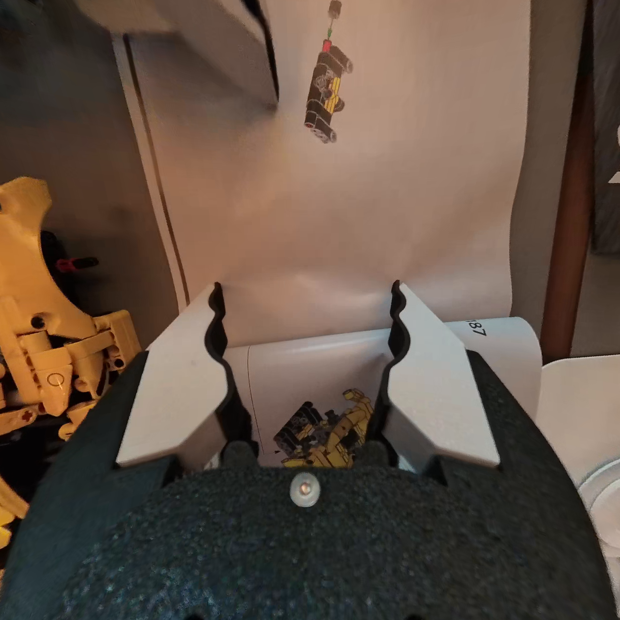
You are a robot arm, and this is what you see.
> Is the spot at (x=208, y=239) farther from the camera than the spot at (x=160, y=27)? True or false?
True
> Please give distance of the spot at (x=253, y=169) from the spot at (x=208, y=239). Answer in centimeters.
Approximately 4.4 centimeters.
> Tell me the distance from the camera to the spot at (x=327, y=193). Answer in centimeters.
About 13.5 centimeters from the camera.
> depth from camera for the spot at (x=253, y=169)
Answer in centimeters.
Approximately 13.3 centimeters.
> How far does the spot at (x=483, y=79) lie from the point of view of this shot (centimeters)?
The spot at (x=483, y=79) sits about 12.7 centimeters away.
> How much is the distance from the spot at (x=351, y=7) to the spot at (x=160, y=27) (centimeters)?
I get 8.7 centimeters.
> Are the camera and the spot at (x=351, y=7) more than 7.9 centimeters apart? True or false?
True
